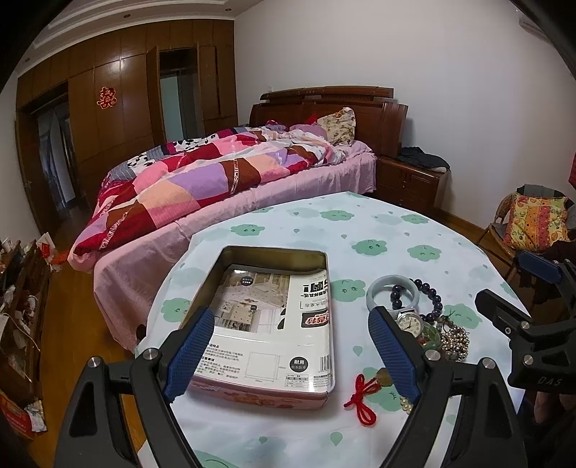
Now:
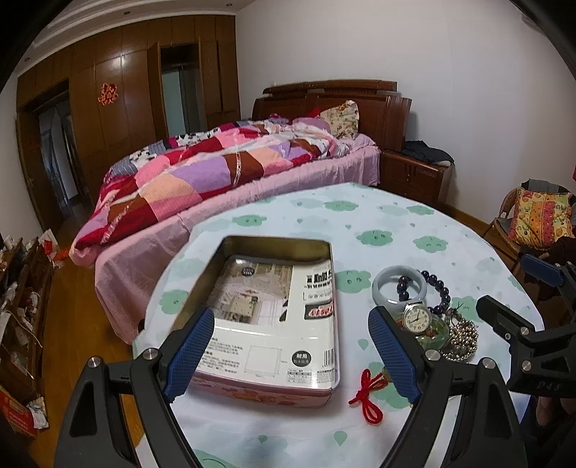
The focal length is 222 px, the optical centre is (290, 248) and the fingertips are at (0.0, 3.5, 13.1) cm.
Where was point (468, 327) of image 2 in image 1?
[459, 334]
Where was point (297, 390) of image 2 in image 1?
[295, 394]
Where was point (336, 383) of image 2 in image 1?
[332, 387]
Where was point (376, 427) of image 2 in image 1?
[370, 428]
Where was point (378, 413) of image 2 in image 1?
[371, 416]
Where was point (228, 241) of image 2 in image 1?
[227, 251]
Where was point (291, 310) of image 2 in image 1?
[288, 318]
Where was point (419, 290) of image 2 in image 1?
[412, 298]
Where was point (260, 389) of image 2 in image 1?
[260, 393]
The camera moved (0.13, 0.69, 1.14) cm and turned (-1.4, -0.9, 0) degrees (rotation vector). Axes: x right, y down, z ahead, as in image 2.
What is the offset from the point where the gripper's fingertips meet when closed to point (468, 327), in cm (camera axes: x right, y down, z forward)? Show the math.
In image 1: (459, 334)
Lens distortion: too large to triangulate
Depth by eye ~ 18.7 cm
Right of the camera ~ 21.1 cm
Down from the camera ~ 9.5 cm
Offset = (right, down, depth) - fingertips = (21.1, 9.5, 18.7) - (0.0, 3.5, 13.1) = (21.1, 6.0, 5.6) cm
Between the fingers? no
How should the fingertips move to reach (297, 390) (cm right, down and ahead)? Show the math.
In image 1: (295, 394)
Lens distortion: too large to triangulate
Depth by eye ~ 13.6 cm
Right of the camera ~ 0.5 cm
Down from the camera ~ 10.3 cm
Offset = (right, down, depth) - fingertips = (0.5, 10.3, 13.6) - (0.0, 3.5, 13.1) = (0.5, 6.8, 0.5) cm
Between the fingers? no
